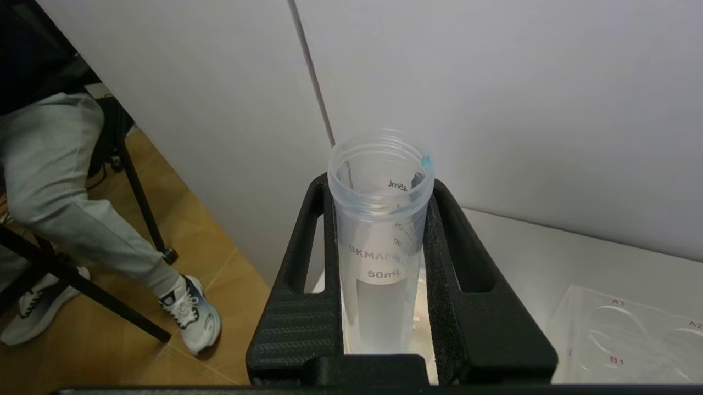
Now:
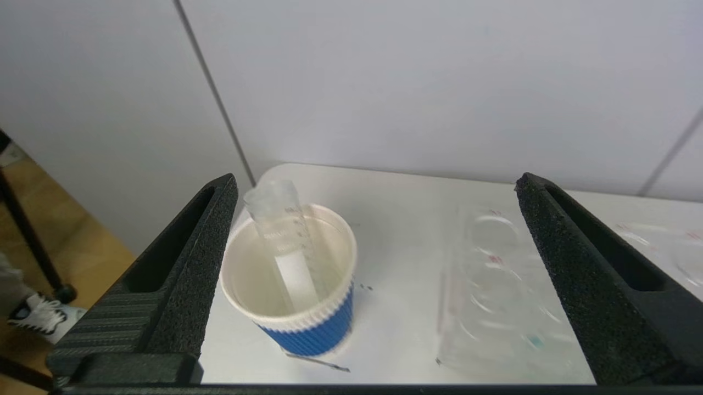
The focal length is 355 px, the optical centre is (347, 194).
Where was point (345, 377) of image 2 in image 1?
out of view
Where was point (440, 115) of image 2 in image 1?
[565, 177]
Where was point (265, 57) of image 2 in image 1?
[384, 103]
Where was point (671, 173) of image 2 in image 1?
out of view
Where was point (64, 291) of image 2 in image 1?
[168, 254]
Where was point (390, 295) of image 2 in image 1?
hidden
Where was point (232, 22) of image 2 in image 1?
[356, 69]
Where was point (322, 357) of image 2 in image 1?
out of view
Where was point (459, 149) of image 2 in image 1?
[580, 210]
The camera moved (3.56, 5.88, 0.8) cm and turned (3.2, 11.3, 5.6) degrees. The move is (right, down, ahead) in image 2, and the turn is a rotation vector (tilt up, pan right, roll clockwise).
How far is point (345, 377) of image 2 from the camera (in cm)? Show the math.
Same point in image 1: out of view, so can't triangulate
Depth ≈ 25.8 cm
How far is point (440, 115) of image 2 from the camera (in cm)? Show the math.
Same point in image 1: (565, 177)
Lens distortion: small
Without the rotation = (565, 177) rotated by (-3.2, -11.3, -5.6) degrees = (476, 182)
Parallax in y = 182 − 115 = 67 px
Pixels from centre = 182 − 194 = -12 px
Depth = (focal length × move down − pixels from centre × move ahead) / parallax = (355 × 5.88 − (-12) × 0.8) / 67 = (2087.4 − (-9.6)) / 67 = 2097 / 67 = 31.3 cm
